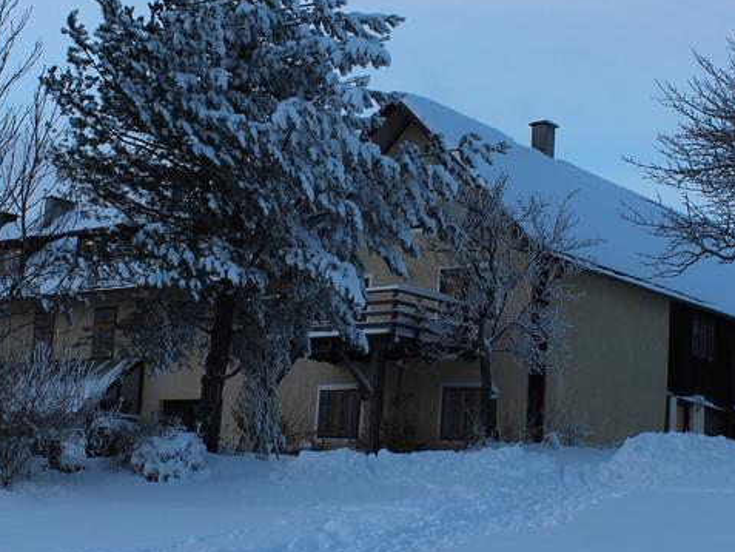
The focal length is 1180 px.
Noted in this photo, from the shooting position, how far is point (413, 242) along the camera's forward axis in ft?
67.5

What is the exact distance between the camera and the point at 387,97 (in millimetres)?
20039

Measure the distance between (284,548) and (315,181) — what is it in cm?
877

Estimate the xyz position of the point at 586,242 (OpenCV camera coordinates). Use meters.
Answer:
(4.85, -0.74, 26.39)

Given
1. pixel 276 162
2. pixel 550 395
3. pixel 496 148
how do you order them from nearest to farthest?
1. pixel 276 162
2. pixel 496 148
3. pixel 550 395

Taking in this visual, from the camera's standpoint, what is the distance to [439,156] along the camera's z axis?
2152 centimetres

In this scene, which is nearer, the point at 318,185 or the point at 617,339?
the point at 318,185

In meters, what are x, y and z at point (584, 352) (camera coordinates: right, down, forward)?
(4.97, 1.74, 27.32)

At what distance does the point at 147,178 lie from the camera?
19410 millimetres

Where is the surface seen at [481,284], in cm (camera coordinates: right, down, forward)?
(238, 17, 2487)

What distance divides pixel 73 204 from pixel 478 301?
950 cm

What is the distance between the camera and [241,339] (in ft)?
66.1

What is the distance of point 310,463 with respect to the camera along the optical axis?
61.3 feet

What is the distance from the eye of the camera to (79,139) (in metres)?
19.1

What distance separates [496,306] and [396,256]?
4096mm

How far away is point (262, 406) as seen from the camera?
20978 millimetres

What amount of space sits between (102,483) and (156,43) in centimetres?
689

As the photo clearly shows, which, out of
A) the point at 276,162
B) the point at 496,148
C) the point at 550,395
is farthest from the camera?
the point at 550,395

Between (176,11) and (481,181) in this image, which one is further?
(481,181)

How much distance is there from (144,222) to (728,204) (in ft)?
32.6

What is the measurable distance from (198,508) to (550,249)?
42.3 feet

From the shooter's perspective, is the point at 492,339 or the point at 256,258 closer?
the point at 256,258

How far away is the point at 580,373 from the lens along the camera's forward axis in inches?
1064
